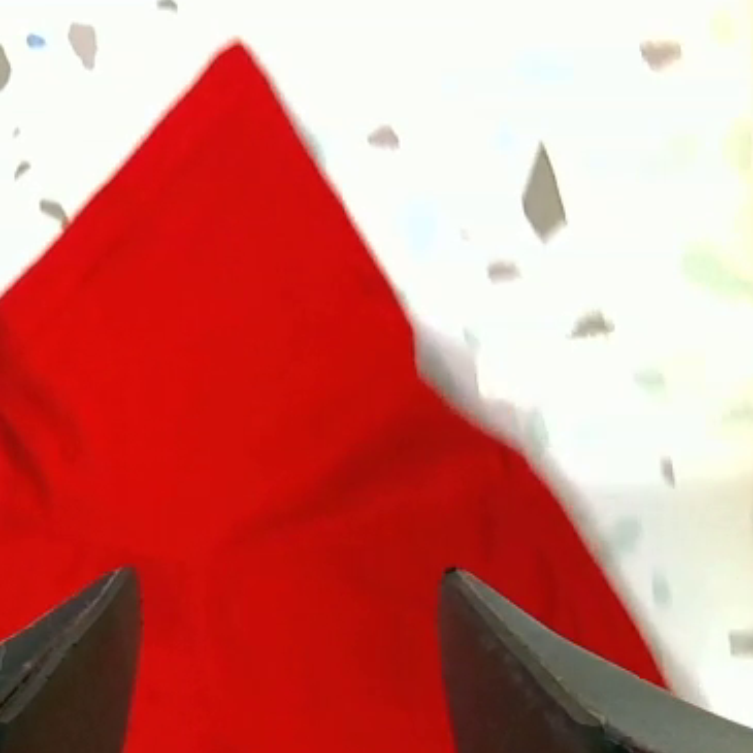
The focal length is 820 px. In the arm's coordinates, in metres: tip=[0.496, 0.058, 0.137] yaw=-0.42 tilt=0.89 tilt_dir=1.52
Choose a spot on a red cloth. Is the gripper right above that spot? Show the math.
Red cloth: at (219, 423)
Where the gripper would land: (439, 527)
Offset right in the picture ≈ -0.077 m
Offset up in the picture ≈ 0.032 m
Picture right, in the arm's axes = (cos(yaw), sin(yaw)) = (cos(-0.42), sin(-0.42)) = (0.913, -0.408)
Picture up, in the arm's axes = (-sin(yaw), cos(yaw)) = (0.408, 0.913)
Move = offset right · picture right + offset up · picture up = -0.077 · (0.913, -0.408) + 0.032 · (0.408, 0.913) = (-0.057, 0.061) m
Goal = tip + move = (0.496, 0.058) + (-0.057, 0.061) = (0.439, 0.119) m
Length of the move = √((-0.057)² + 0.061²) = 0.083 m
Lined up (within 0.02 m)? 0.083 ≥ 0.02, so no
